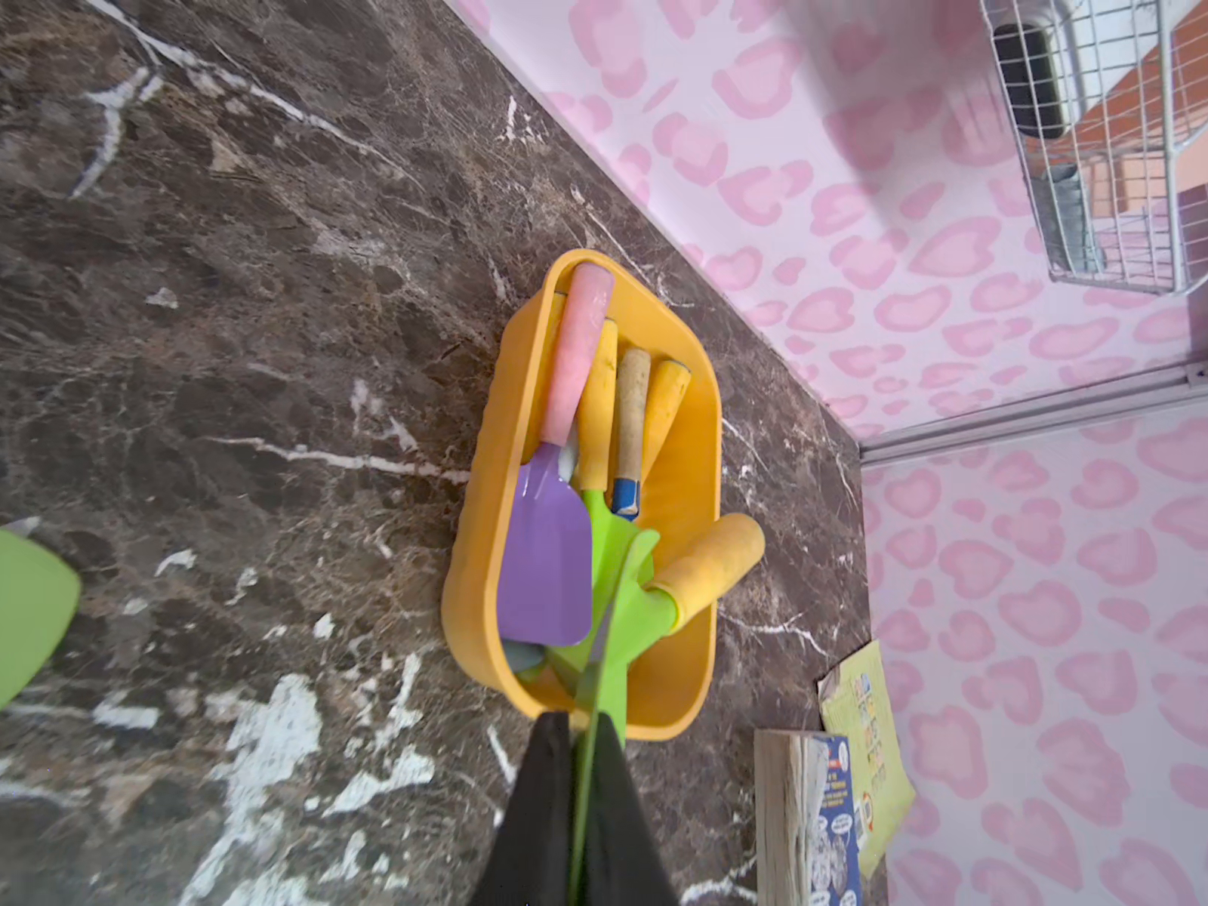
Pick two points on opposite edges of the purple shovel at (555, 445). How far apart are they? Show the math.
Real span ≈ 17.8 cm
Endpoints: (542, 644), (565, 300)
Apparent span = √((565 − 542)² + (644 − 300)²) = 345 px
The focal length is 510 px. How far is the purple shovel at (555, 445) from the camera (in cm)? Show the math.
Depth = focal length × real span / apparent span = 510 × 17.8 / 345 = 26.3 cm
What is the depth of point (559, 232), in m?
0.391
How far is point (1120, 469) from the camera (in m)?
0.590
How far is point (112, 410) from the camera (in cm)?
19.5
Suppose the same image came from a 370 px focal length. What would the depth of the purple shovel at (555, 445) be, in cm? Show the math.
Depth = focal length × real span / apparent span = 370 × 17.8 / 345 = 19.1 cm
